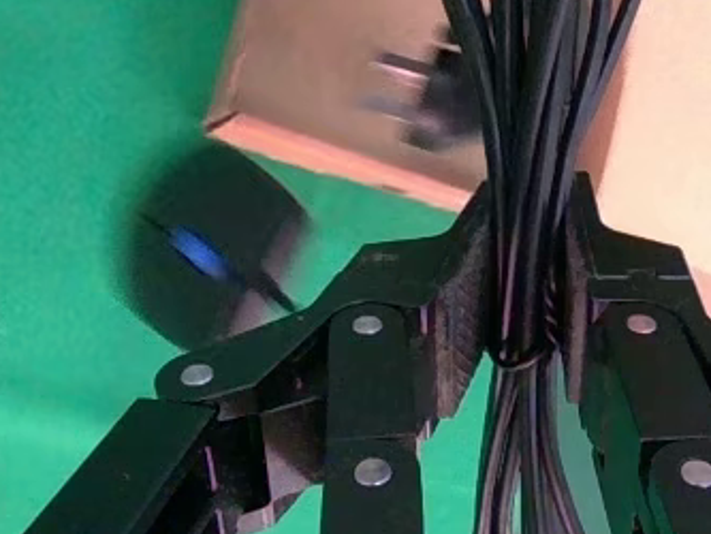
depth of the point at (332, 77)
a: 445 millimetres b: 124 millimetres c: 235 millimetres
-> a
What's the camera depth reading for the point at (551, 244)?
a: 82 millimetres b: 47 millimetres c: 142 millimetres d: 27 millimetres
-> c
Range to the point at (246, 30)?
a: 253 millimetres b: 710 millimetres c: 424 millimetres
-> c
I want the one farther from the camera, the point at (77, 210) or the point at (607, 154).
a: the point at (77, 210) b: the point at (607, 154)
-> b
